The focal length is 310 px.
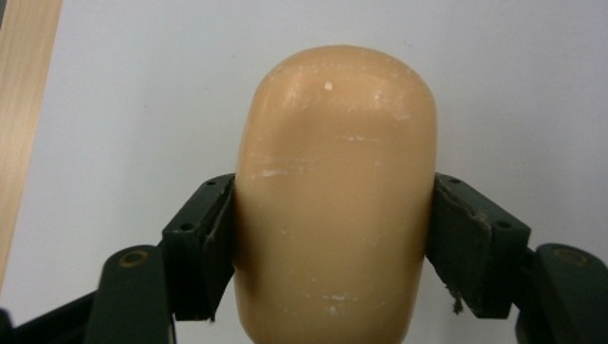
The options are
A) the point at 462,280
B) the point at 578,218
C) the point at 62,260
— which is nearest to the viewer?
the point at 462,280

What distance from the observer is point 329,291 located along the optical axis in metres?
0.082

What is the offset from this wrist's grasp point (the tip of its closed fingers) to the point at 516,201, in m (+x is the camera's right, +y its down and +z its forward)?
(0.107, 0.009, 0.056)

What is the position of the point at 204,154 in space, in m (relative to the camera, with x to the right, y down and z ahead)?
(-0.068, -0.012, 0.212)

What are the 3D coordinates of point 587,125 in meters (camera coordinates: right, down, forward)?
(0.152, -0.025, 0.166)

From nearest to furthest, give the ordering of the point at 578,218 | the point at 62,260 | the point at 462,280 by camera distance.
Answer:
the point at 462,280 → the point at 578,218 → the point at 62,260

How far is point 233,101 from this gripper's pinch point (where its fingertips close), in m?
0.127

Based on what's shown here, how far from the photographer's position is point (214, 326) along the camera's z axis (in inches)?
7.78

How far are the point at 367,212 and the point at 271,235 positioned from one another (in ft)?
0.086

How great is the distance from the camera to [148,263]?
2.55 inches

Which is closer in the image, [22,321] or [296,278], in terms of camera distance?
[296,278]

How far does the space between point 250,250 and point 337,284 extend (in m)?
0.026

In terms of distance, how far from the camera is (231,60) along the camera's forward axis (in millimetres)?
215

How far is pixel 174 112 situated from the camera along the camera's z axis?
220 millimetres

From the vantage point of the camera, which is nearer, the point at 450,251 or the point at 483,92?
the point at 450,251

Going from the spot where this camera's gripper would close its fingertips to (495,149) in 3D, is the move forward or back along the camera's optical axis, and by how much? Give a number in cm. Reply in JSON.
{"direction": "forward", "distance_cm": 6.1}

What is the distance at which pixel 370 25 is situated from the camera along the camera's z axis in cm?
19.7

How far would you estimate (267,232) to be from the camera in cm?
8.5

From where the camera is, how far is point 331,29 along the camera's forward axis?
0.202 m

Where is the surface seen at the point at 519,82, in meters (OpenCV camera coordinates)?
(0.122, -0.051, 0.175)

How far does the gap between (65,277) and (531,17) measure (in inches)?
13.81

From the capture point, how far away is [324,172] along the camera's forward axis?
8.1 cm

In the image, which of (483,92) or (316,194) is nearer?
(316,194)

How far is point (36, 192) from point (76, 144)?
0.050 metres

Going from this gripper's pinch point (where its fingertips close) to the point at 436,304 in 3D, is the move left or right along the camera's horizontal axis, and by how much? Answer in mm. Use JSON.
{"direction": "right", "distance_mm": 64}

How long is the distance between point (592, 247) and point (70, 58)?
369mm

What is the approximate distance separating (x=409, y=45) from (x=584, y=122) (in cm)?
10.3
